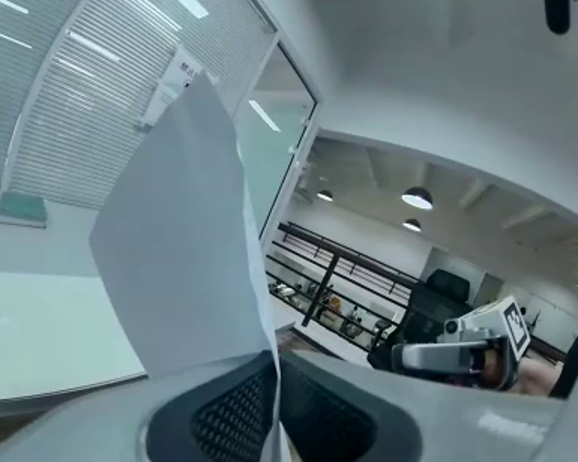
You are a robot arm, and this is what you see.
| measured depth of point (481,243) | 4701 mm |
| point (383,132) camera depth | 2139 mm |
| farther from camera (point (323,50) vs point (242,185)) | Point (323,50) |
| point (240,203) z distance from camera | 111 mm |
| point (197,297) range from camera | 111 mm |
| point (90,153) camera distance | 851 mm |
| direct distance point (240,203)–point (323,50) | 2652 mm |
